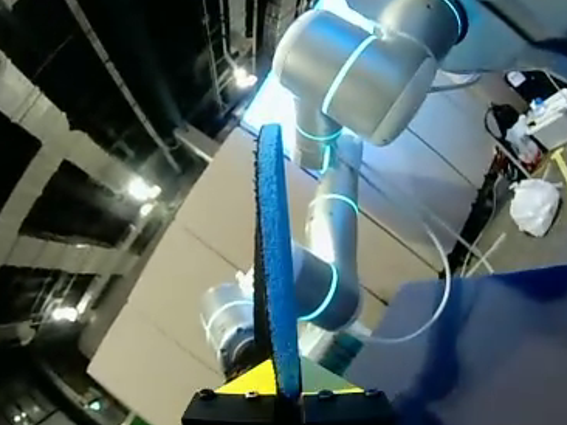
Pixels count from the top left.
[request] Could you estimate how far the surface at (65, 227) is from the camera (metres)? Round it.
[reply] Roughly 5.9 meters
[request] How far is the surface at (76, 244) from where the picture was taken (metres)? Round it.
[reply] Roughly 6.4 meters
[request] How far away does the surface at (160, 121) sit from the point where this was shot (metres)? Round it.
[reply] Roughly 6.8 meters
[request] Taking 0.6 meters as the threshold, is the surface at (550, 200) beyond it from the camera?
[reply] Yes
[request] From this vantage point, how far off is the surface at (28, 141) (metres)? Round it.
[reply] Roughly 4.1 meters
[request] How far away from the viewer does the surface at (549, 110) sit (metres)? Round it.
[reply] Roughly 1.6 meters
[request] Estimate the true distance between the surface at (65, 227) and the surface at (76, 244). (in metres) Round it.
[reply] Roughly 0.6 meters
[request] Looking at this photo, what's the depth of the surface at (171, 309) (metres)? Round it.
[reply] Roughly 2.2 meters
